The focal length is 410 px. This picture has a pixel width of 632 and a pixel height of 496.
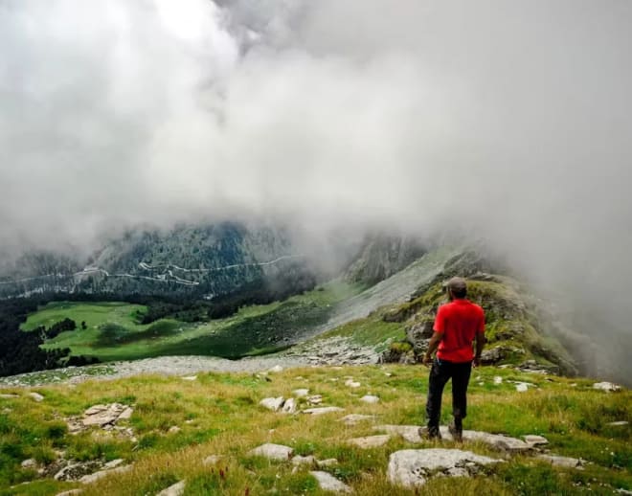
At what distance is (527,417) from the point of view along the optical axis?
566 inches

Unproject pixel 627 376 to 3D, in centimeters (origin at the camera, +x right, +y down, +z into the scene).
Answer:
(5551, 2294, 7281)

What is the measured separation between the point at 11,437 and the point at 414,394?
66.6 ft

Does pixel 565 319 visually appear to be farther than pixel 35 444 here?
Yes

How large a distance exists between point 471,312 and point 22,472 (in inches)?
624

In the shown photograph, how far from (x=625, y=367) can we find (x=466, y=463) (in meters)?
89.1

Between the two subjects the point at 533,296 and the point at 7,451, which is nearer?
the point at 7,451

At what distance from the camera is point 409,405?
17359mm

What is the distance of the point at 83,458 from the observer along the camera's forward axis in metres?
15.5

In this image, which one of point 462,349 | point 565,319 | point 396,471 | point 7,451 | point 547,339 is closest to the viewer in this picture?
point 396,471

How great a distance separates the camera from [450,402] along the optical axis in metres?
17.6

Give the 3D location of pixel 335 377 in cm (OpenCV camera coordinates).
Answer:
(169, 1119, 3525)

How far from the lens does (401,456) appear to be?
9.58m

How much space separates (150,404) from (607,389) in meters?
28.0

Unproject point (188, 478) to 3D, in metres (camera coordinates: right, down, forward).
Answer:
(-2.90, 5.23, 9.29)

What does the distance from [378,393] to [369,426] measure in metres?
11.8

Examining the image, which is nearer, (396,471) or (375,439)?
(396,471)

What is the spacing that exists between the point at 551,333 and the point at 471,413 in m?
59.8

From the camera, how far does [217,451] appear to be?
39.3ft

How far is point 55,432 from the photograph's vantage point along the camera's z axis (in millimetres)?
17344

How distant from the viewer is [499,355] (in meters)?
48.8

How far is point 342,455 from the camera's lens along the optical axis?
10547 mm

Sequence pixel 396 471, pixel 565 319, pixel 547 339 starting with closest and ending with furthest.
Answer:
1. pixel 396 471
2. pixel 547 339
3. pixel 565 319
